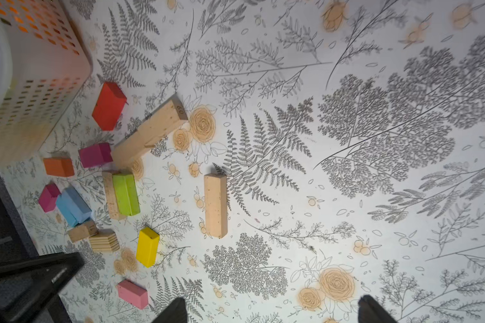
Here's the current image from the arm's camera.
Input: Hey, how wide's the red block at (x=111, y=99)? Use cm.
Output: 3.7 cm
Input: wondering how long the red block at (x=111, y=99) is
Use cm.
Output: 6.5 cm
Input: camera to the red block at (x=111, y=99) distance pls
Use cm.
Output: 29.9 cm
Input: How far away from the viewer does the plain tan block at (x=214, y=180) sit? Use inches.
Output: 10.4 in
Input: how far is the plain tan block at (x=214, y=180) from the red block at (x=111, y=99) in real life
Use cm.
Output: 18.9 cm
